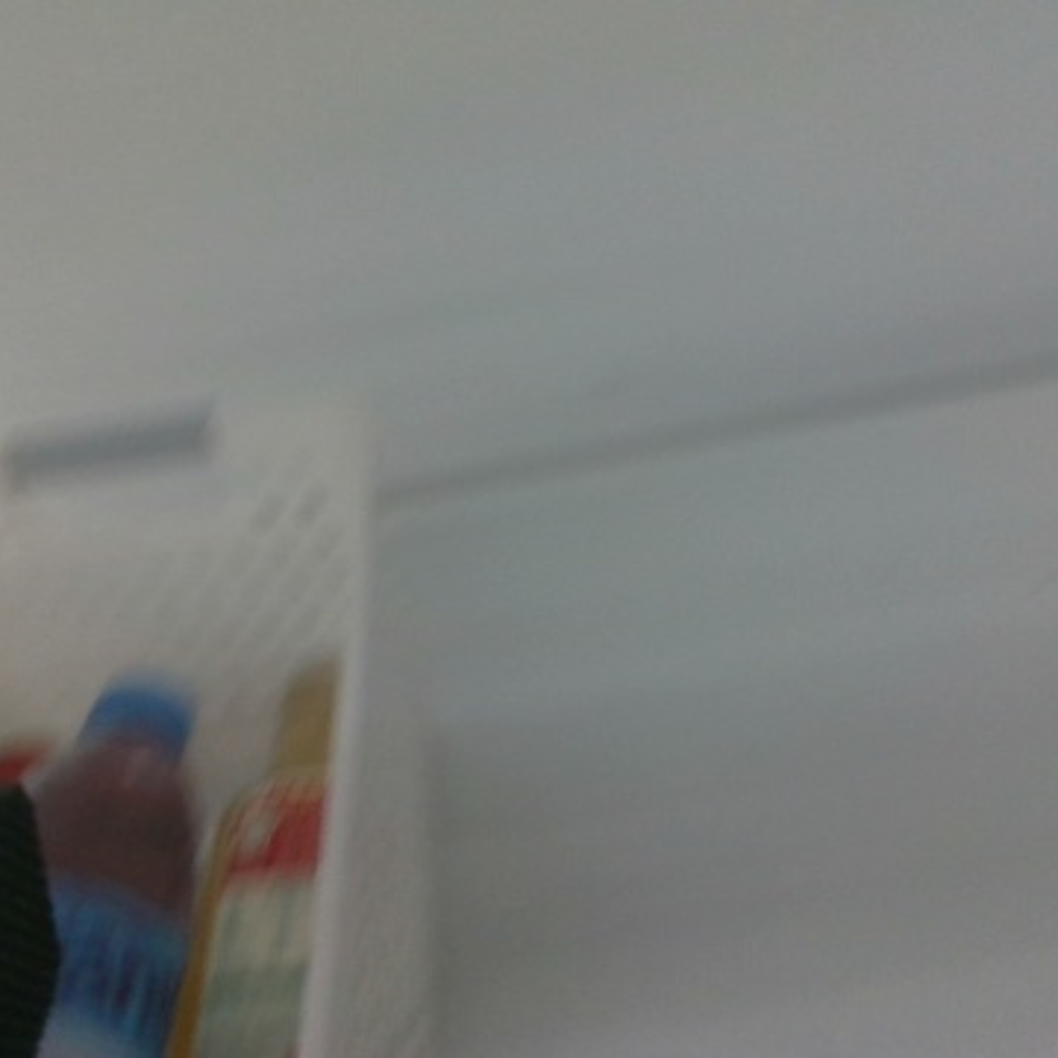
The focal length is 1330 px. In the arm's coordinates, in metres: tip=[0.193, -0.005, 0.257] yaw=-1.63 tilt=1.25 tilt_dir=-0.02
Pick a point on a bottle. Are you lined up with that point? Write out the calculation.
Bottle: pixel (110, 906)
Where the gripper would land, going straight down: below the picture
Offset right in the picture ~ -0.132 m
Offset up in the picture ~ 0.133 m
Picture right, in the arm's axes = (cos(yaw), sin(yaw)) = (cos(-1.63), sin(-1.63)) = (-0.059, -0.998)
Picture up, in the arm's axes = (-sin(yaw), cos(yaw)) = (0.998, -0.059)
Move = offset right * picture right + offset up * picture up = -0.132 * (-0.059, -0.998) + 0.133 * (0.998, -0.059) = (0.141, 0.124) m
New position = tip + move = (0.193, -0.005) + (0.141, 0.124) = (0.334, 0.119) m
Distance to move = sqrt(0.141**2 + 0.124**2) = 0.188 m
Lined up (within 0.02 m)? 0.188 >= 0.02, so no
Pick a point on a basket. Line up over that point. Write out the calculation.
Basket: pixel (13, 571)
Where the gripper would land, going straight down: below the picture
Offset right in the picture ~ -0.207 m
Offset up in the picture ~ 0.289 m
Picture right, in the arm's axes = (cos(yaw), sin(yaw)) = (cos(-1.63), sin(-1.63)) = (-0.059, -0.998)
Picture up, in the arm's axes = (-sin(yaw), cos(yaw)) = (0.998, -0.059)
Move = offset right * picture right + offset up * picture up = -0.207 * (-0.059, -0.998) + 0.289 * (0.998, -0.059) = (0.301, 0.190) m
New position = tip + move = (0.193, -0.005) + (0.301, 0.190) = (0.494, 0.185) m
Distance to move = sqrt(0.301**2 + 0.190**2) = 0.356 m
Lined up before moving (within 0.02 m)? 0.356 >= 0.02, so no
